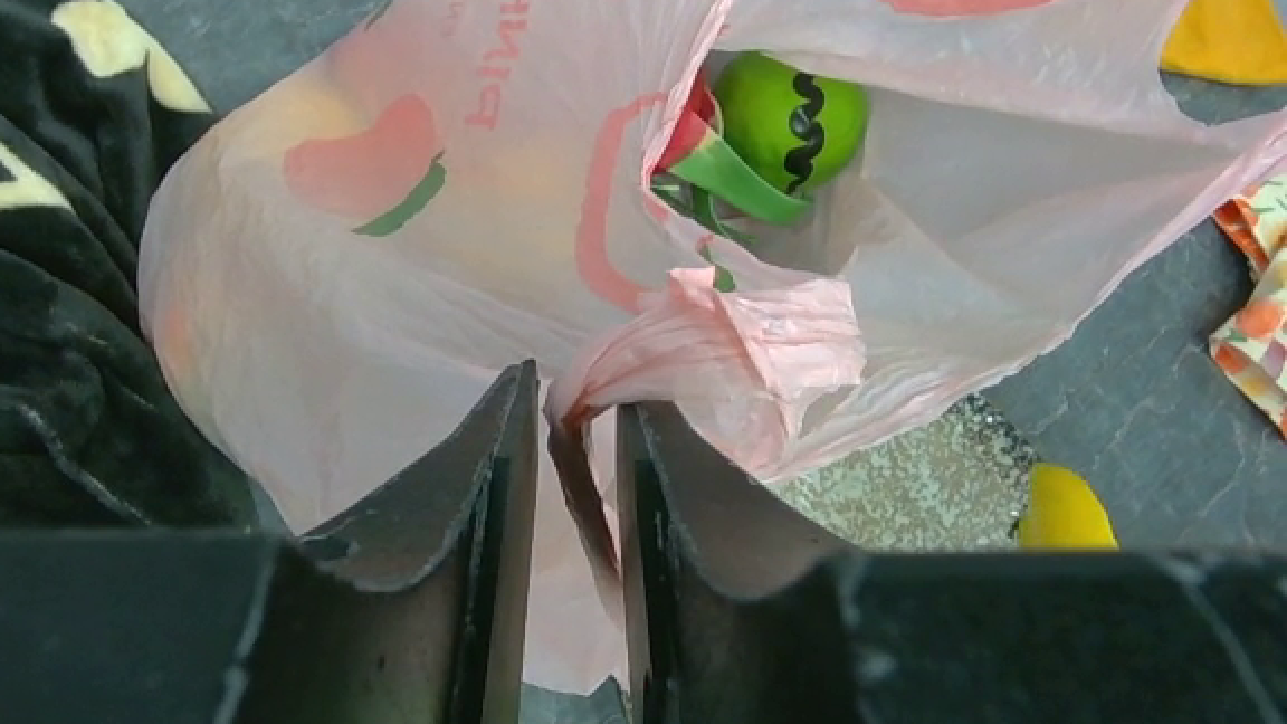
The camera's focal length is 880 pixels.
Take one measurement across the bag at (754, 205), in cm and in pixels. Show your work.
Real span ≈ 38.9 cm
Edge pixels: (166, 373), (1163, 90)
Span in the image = sqrt((1163 - 166)^2 + (373 - 90)^2) = 1036 px
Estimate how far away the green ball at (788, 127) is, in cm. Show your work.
Real span ≈ 7.2 cm
Edge pixels: (720, 106), (856, 149)
Span in the image = sqrt((856 - 720)^2 + (149 - 106)^2) = 143 px
Depth = focal length * real span / span in the image = 880 * 7.2 / 143 = 44.3 cm
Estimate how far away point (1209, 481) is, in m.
0.542
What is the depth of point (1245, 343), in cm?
55.0
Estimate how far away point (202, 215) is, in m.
0.337
